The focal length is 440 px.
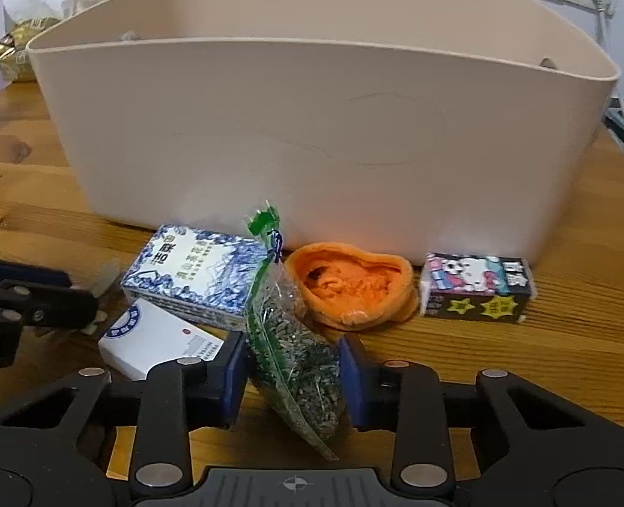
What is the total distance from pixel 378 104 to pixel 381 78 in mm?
11

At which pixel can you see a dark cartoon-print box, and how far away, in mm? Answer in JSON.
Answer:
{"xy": [477, 287], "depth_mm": 191}

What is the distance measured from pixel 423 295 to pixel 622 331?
117 millimetres

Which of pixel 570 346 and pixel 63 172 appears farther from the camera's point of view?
pixel 63 172

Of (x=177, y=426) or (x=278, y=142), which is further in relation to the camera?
(x=278, y=142)

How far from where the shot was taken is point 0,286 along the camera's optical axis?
0.154 m

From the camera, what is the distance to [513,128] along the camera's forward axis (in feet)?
0.506

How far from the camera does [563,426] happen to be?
0.072 meters

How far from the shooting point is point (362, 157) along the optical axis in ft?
0.576

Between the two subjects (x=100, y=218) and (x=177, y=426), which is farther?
(x=100, y=218)

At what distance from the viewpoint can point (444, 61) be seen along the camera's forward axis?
5.49 inches

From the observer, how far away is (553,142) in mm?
156

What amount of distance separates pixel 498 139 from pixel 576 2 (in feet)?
1.783

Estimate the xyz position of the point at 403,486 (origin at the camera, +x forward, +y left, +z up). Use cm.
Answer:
(5.8, -1.3, -3.3)

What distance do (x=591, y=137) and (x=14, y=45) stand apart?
2.091 ft

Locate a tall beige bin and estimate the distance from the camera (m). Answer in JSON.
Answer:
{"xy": [321, 131], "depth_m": 0.170}

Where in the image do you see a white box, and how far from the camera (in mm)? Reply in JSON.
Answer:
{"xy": [153, 342], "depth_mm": 178}

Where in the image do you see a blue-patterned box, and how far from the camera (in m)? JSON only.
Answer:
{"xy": [202, 281], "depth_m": 0.195}

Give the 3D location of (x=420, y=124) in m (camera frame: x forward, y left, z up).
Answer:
(0.160, -0.041, 0.048)

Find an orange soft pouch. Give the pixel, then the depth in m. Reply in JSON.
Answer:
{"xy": [352, 285], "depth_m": 0.203}

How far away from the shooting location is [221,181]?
0.200 meters

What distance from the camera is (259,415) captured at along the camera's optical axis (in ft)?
0.561
